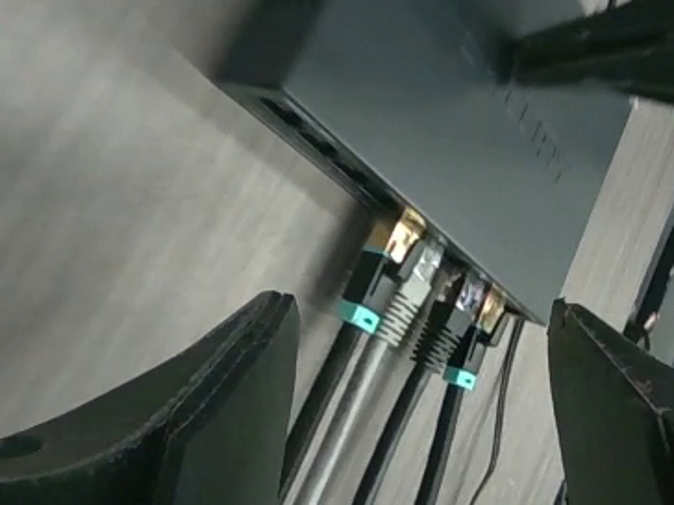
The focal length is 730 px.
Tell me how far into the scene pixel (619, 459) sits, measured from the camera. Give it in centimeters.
9.0 cm
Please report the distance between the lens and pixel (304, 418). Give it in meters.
0.197 m
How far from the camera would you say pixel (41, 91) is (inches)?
5.9 in
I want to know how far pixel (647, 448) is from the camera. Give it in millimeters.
79 mm
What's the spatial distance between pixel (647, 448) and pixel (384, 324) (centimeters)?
13.7 cm
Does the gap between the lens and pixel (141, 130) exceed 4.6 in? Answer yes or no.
yes
